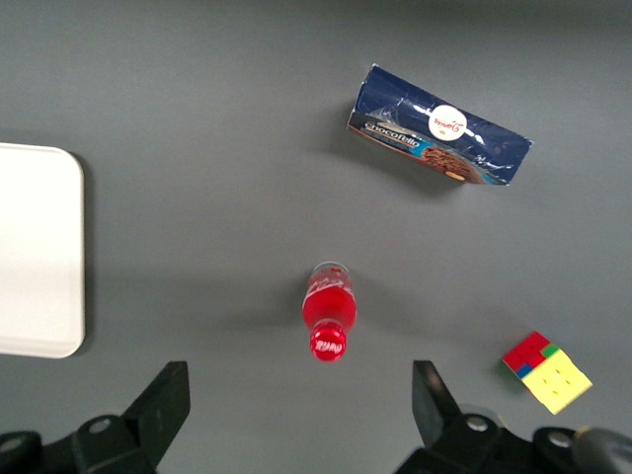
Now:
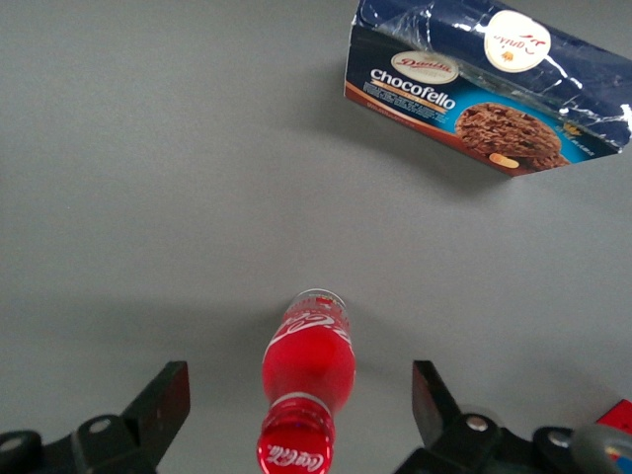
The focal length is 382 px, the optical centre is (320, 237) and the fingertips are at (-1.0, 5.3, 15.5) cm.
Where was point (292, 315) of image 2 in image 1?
[317, 279]
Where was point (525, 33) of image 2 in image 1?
[452, 119]
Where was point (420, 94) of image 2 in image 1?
[397, 137]
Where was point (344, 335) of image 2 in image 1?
[349, 291]
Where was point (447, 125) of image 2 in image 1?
[416, 154]
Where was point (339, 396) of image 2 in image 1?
[348, 323]
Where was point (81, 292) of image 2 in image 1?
[166, 267]
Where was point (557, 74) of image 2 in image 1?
[470, 142]
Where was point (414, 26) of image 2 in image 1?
[388, 114]
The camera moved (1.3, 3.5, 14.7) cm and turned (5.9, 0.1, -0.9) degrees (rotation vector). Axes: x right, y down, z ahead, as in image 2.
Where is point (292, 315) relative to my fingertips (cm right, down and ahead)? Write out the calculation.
Match in image 1: (317, 279)
Lens distortion: small
Corrected for the turn = (317, 279) rotated by (-5.9, -0.1, 0.9) degrees = (315, 319)
Disparity in x = 315 - 292 = 23 px
Pixels from centre = 315 - 320 = -5 px
Depth = (focal length * move right - pixels from centre * move ahead) / disparity = (382 * 1.3 - (-5) * 14.7) / 23 = (496.6 - (-73.5)) / 23 = 570.1 / 23 = 24.8 cm
Right of the camera = (x - centre x) * depth / focal length = (292 - 320) * 24.8 / 382 = -1.8 cm
Down from the camera = (y - centre y) * depth / focal length = (315 - 237) * 24.8 / 382 = 5.1 cm
Offset = (right, down, depth) - fingertips = (-1.8, 5.1, 24.8) - (-1.0, 5.3, 15.5) = (-0.8, -0.2, 9.3) cm
Between the fingers? no
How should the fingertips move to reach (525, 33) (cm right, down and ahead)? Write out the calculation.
Match in image 1: (452, 119)
Lens distortion: small
Corrected for the turn = (452, 119) rotated by (-5.9, -0.1, 0.9) degrees = (449, 163)
Disparity in y = 163 - 33 = 130 px
Pixels from centre = 163 - 237 = -74 px
Depth = (focal length * move down - pixels from centre * move ahead) / disparity = (382 * 3.5 - (-74) * 14.7) / 130 = (1337 - (-1087.8)) / 130 = 2424.8 / 130 = 18.7 cm
Right of the camera ≈ 10.2 cm
Down from the camera ≈ -10.2 cm
Offset = (right, down, depth) - fingertips = (10.2, -10.2, 18.7) - (-1.0, 5.3, 15.5) = (11.2, -15.5, 3.2) cm
Between the fingers? no
